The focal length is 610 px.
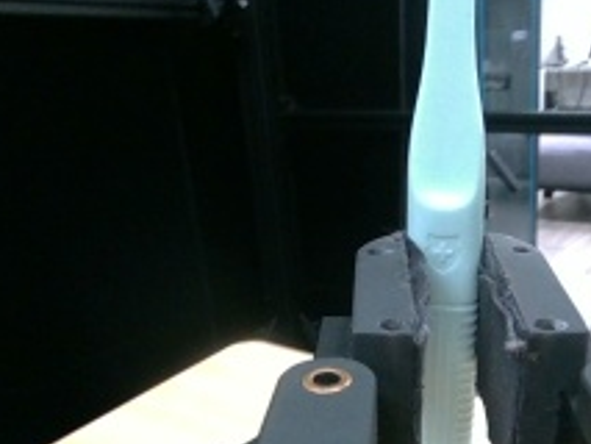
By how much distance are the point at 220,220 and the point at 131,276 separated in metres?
0.24

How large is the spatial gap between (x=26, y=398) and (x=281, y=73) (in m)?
0.83

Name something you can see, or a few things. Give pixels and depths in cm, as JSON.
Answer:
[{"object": "toothbrush", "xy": [445, 159], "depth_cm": 9.2}]

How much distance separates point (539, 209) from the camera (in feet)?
11.36

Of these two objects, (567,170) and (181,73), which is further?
(567,170)

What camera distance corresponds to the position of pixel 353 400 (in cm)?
6.6

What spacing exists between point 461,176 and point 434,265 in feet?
0.05

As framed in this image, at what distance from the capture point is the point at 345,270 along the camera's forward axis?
56.67 inches

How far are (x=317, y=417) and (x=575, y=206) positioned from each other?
3.77m

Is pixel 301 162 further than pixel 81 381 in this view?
Yes

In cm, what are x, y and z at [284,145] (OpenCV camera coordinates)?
(-1.9, -17.5, 142.9)

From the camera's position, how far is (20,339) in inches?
46.31

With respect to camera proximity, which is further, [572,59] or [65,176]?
[572,59]

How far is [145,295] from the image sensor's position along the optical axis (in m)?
1.34

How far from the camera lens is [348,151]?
1.35 meters

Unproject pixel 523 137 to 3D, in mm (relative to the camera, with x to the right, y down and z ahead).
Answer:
(653, -245, 1669)

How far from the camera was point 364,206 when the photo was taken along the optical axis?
1.36 m

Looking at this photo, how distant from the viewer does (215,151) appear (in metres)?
1.43
